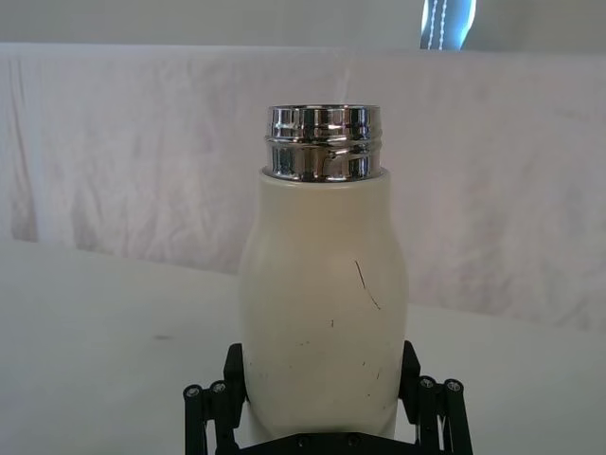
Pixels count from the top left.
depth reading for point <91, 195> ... 63 cm
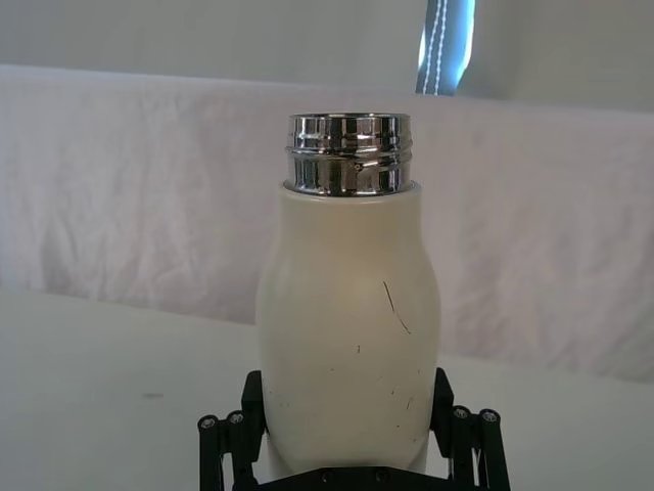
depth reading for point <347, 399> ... 13 cm
